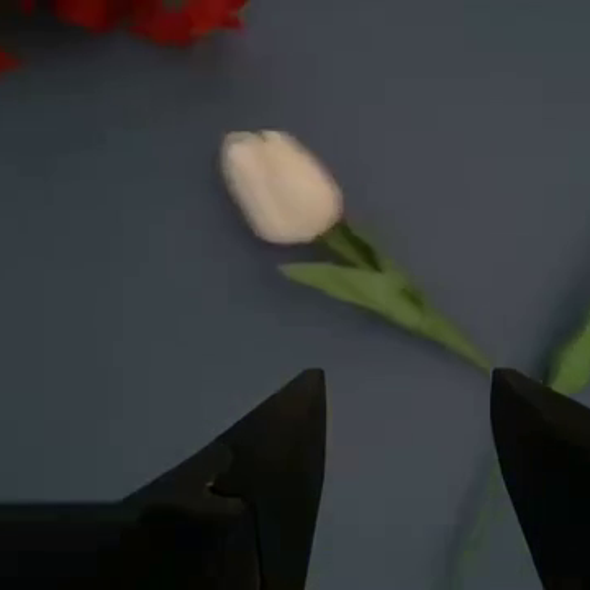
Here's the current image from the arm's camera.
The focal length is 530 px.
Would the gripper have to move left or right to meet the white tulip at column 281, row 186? left
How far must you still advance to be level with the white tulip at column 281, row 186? 100 millimeters
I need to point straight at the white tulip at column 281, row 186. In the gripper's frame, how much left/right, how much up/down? 40 millimeters left / 28 millimeters up
